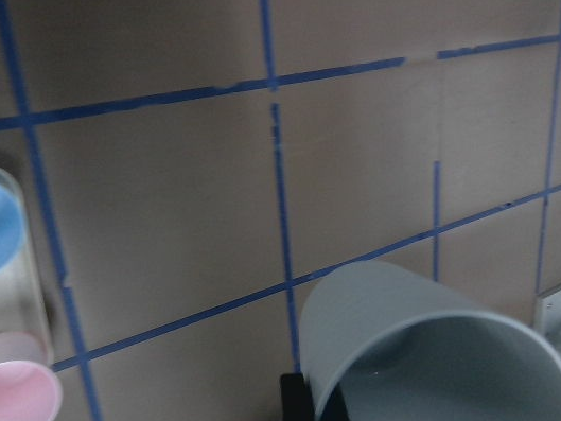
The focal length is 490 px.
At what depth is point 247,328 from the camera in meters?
0.580

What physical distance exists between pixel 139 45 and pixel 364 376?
14.42 inches

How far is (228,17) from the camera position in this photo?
1.606 ft

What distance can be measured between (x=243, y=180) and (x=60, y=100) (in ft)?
0.641

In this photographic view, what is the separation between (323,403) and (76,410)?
45.1 centimetres

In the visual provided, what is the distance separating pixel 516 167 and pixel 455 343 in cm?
64.0

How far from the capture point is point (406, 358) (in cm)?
22.5

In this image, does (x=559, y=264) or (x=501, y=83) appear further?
(x=559, y=264)

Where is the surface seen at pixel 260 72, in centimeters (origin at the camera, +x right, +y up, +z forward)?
(-2.1, 14.4, 51.9)

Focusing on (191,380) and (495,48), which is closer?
(191,380)

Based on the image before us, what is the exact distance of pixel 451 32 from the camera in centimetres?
63.6

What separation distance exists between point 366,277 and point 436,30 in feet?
1.718

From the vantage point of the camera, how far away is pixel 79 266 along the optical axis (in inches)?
18.39

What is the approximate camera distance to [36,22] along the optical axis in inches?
16.13

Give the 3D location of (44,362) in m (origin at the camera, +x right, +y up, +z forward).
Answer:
(-0.203, -0.130, 0.413)

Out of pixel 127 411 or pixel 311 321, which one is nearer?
pixel 311 321

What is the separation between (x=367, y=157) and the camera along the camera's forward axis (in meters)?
0.614

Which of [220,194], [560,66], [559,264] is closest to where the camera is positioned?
[220,194]

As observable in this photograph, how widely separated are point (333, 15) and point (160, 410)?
1.575 feet

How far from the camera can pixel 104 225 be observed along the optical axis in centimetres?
47.1

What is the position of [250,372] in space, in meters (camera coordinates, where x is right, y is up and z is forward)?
(-0.036, -0.199, 0.596)

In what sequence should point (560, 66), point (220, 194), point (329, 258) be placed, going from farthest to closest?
point (560, 66) > point (329, 258) > point (220, 194)

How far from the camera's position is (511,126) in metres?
0.735
